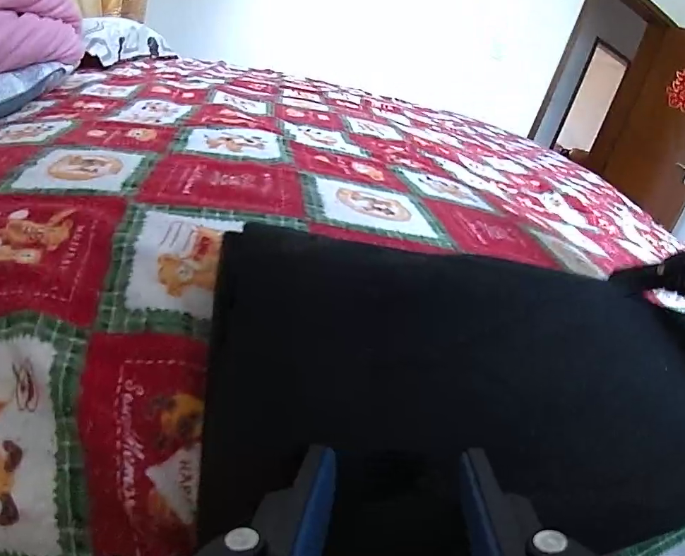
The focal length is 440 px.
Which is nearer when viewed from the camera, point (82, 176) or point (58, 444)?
point (58, 444)

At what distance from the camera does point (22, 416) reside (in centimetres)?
10.7

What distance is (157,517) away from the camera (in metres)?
0.099

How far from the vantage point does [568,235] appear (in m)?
0.462

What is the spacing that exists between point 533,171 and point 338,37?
5.990 feet

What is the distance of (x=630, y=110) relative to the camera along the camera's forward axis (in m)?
2.629

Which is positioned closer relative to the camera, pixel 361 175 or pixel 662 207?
pixel 361 175

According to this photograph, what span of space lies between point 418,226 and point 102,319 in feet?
0.664

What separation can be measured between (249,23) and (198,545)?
2.457 meters

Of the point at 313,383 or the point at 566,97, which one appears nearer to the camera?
the point at 313,383

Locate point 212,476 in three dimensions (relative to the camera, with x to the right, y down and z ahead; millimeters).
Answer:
(-37, 52, 105)

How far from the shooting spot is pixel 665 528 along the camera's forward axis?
131mm

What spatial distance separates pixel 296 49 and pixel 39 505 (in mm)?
2458

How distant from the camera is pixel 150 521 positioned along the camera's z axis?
3.86 inches

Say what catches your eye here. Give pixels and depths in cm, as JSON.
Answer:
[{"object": "red-and-green patchwork blanket", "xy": [53, 264], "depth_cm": 15.6}, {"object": "pants", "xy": [477, 377], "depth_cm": 15.3}]

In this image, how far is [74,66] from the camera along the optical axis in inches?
20.28

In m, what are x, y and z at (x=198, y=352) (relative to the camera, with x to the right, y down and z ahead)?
(-0.051, 0.024, 0.144)

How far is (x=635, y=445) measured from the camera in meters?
0.154
